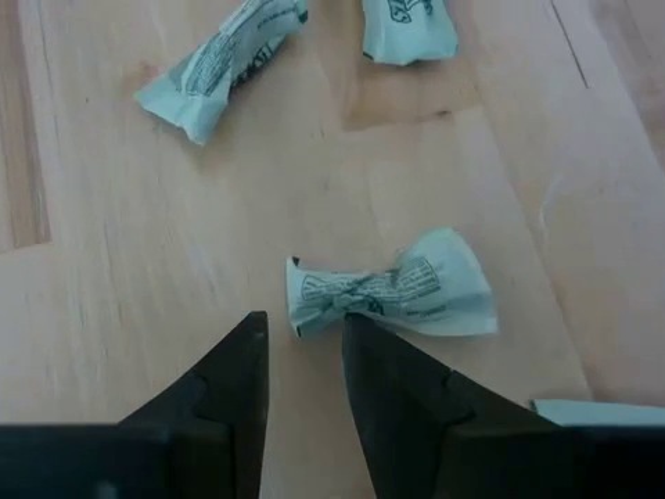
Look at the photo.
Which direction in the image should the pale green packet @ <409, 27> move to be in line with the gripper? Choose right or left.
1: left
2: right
1: left
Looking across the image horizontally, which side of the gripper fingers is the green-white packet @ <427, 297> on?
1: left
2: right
2: right
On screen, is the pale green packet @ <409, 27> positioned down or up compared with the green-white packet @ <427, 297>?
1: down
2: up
2: up
